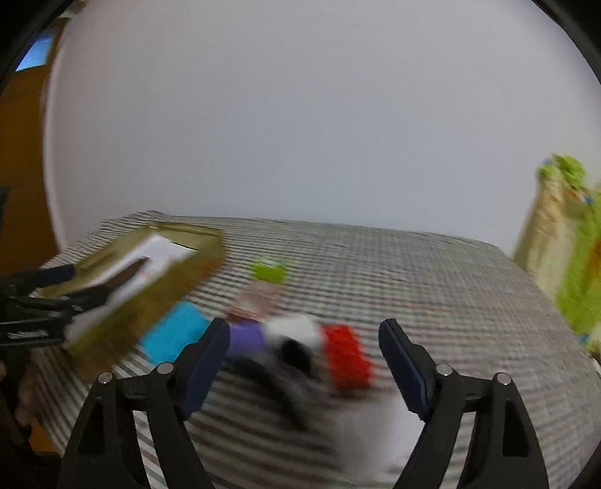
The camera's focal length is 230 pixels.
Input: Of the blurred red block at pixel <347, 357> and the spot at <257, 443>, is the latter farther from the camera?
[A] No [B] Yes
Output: [A]
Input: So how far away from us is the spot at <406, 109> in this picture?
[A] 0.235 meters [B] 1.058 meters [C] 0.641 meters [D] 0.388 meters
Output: [D]
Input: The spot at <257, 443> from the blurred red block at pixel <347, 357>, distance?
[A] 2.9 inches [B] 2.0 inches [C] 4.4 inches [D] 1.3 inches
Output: [C]
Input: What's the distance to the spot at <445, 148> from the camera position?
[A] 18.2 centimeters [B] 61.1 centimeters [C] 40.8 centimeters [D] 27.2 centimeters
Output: [C]
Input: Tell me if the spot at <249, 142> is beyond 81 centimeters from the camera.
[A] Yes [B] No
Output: [B]
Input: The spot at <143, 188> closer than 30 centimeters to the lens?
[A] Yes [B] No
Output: [B]
